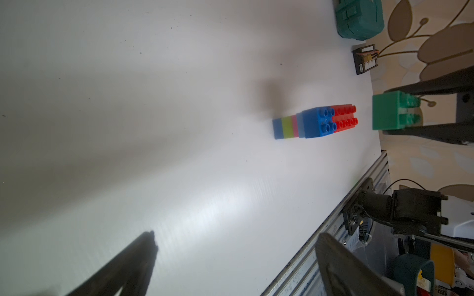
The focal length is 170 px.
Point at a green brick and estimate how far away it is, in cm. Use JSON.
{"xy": [387, 110], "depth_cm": 15.8}
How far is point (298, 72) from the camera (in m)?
0.324
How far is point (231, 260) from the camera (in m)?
0.222
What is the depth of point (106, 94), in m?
0.152
